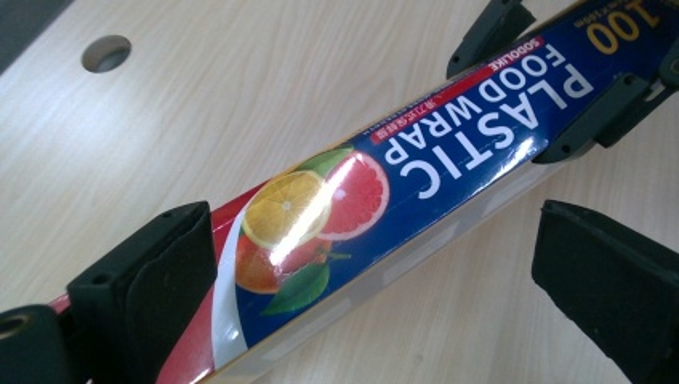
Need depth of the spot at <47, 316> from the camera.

~5.6 cm

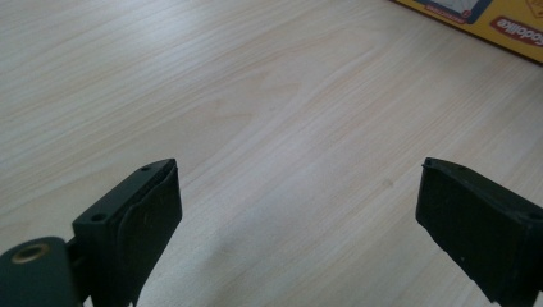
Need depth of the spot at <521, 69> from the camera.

~21.2 cm

